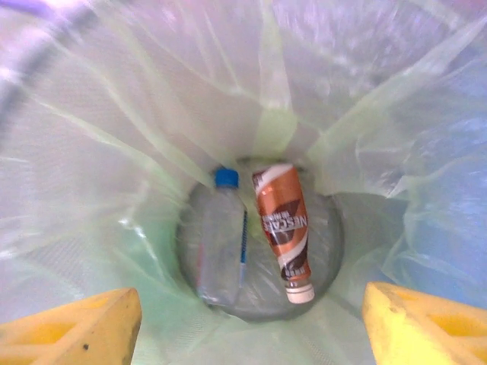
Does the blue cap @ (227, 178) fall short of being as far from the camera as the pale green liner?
no
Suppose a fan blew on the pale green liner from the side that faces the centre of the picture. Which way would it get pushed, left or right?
left
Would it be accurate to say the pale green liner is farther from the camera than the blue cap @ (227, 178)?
no
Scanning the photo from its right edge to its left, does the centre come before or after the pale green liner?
before
